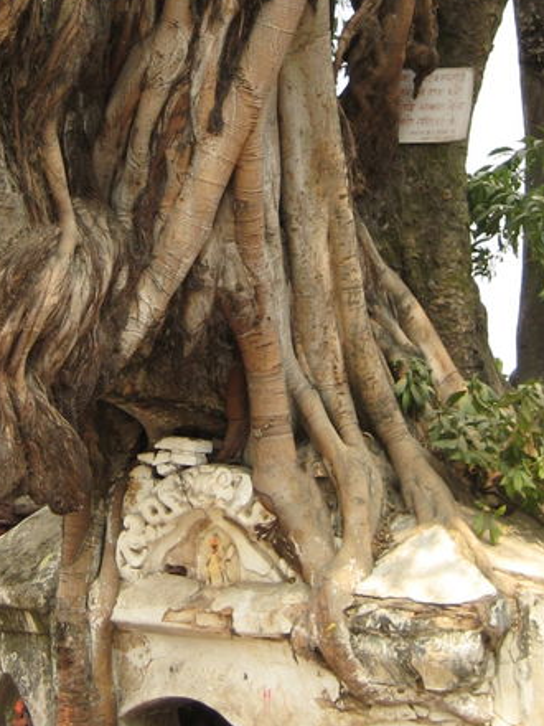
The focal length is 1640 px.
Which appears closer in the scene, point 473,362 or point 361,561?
point 361,561

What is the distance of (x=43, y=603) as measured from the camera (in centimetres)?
678

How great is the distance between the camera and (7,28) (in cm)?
562

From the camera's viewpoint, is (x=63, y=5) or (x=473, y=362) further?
(x=473, y=362)

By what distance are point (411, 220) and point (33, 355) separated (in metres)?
2.54

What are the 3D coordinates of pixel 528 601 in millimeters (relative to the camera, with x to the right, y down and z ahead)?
(901, 832, 5970)

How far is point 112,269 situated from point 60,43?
851mm

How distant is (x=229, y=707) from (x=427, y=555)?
956 mm

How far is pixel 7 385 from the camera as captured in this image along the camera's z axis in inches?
222

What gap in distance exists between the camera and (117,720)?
6561mm

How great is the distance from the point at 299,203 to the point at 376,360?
0.71 metres

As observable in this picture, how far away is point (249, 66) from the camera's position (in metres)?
6.16

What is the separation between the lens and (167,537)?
6583 mm

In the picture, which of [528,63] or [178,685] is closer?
[178,685]

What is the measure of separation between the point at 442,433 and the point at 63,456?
65.9 inches

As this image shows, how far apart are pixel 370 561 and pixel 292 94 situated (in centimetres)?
188

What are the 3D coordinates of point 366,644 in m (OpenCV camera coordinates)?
(0.33, 0.98, 5.94)

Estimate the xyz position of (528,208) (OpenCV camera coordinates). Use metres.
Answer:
(1.24, -0.75, 7.96)

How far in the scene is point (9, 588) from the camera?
6.92 meters

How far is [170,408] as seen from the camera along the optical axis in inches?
259

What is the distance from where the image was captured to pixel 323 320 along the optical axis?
21.7 feet
